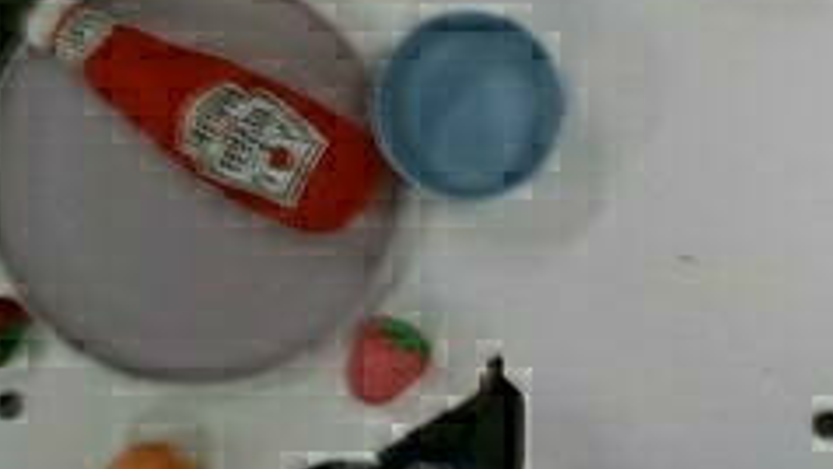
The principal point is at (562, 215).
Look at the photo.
**Question:** Provide the 3D position vector of the red ketchup bottle in the camera's frame, axes x right, y down, z forward, in cm.
**Answer:** (-15.9, -3.8, 57.7)

**Question:** Measured from the camera, what are the coordinates of the red strawberry toy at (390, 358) along x right, y down, z forward? Please use cm.
**Answer:** (-9.6, 8.0, 60.2)

